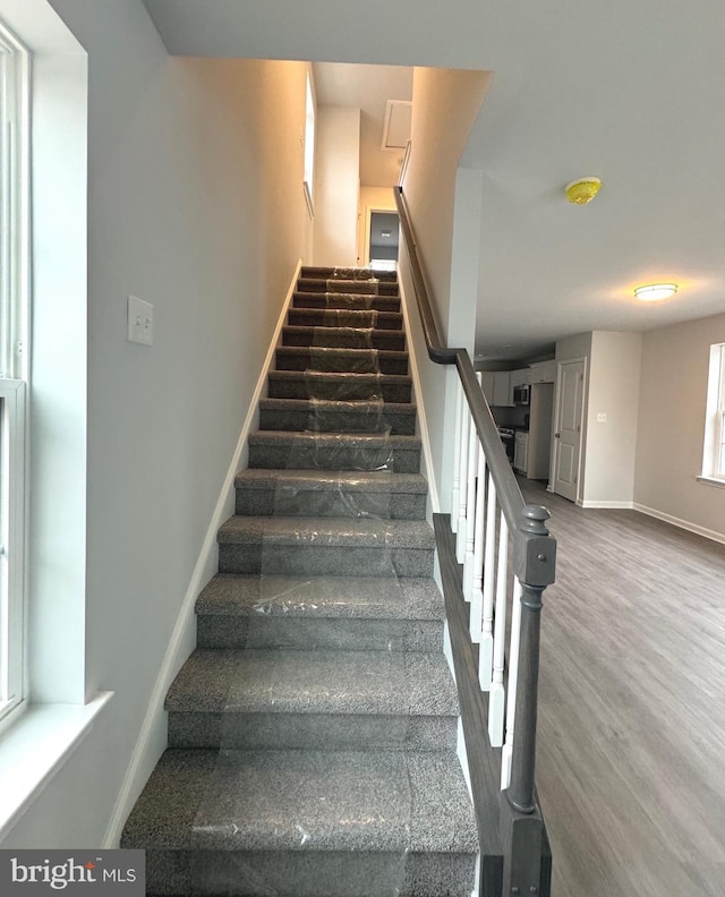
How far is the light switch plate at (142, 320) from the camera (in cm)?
121.8
